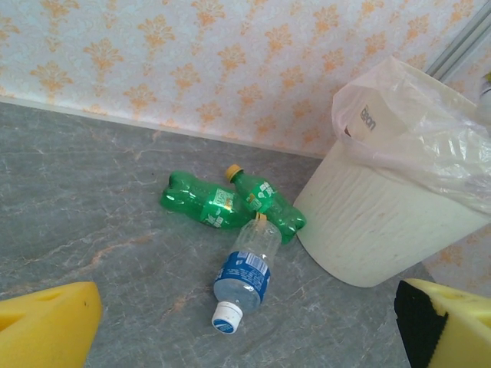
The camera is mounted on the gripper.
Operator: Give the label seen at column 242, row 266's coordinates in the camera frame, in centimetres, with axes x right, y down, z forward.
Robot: (0.1, 9.9, 36.5)
